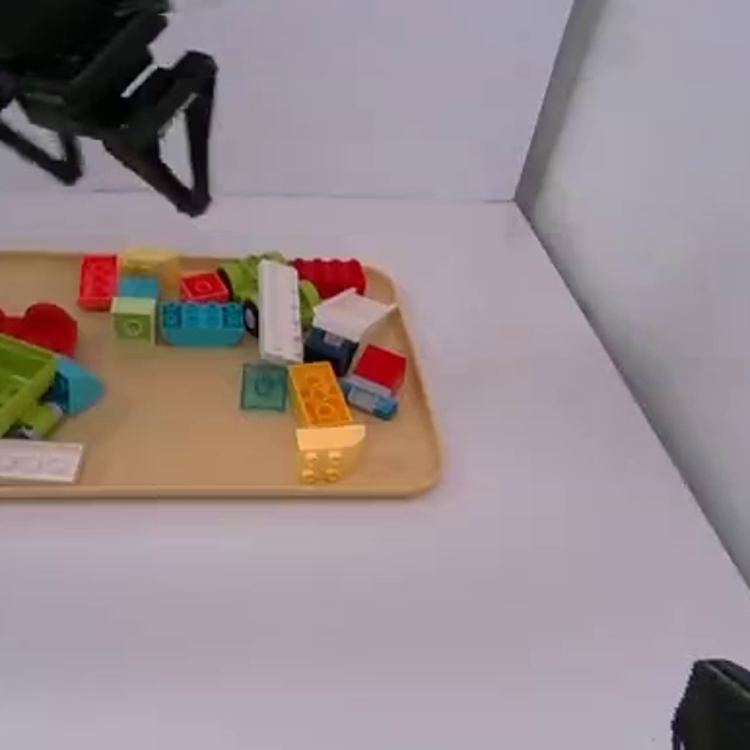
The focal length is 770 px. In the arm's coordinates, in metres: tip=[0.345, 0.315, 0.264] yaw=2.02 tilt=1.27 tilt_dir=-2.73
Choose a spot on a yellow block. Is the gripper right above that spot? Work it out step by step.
Yellow block: pixel (333, 449)
Where the gripper would land: below the picture
Error right in the picture ≈ 0.039 m
Error up in the picture ≈ 0.309 m
Picture right, in the arm's axes = (cos(yaw), sin(yaw)) = (cos(2.02), sin(2.02)) = (-0.434, 0.901)
Picture up, in the arm's axes = (-sin(yaw), cos(yaw)) = (-0.901, -0.434)
Move = error right · picture right + error up · picture up = 0.039 · (-0.434, 0.901) + 0.309 · (-0.901, -0.434) = (-0.295, -0.099) m
Target = tip + move = (0.345, 0.315) + (-0.295, -0.099) = (0.050, 0.216) m
Length of the move = √((-0.295)² + (-0.099)²) = 0.311 m
Lined up (within 0.02 m)? 0.311 ≥ 0.02, so no
